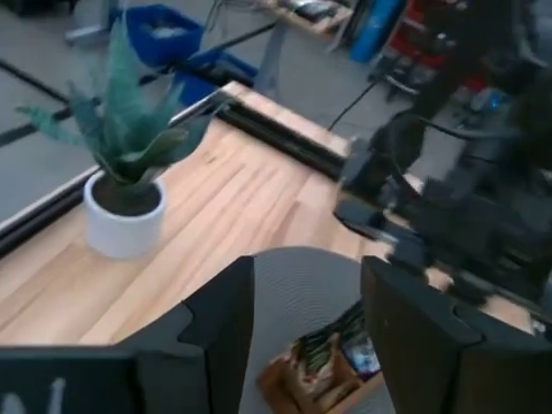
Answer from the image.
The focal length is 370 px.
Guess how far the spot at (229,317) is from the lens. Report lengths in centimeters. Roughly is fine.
7
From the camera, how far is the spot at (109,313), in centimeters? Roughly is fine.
41
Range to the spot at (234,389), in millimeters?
79
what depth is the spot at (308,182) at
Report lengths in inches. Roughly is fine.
29
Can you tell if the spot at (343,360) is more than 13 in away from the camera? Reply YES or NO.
YES
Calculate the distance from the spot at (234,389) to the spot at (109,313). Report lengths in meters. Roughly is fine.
0.39
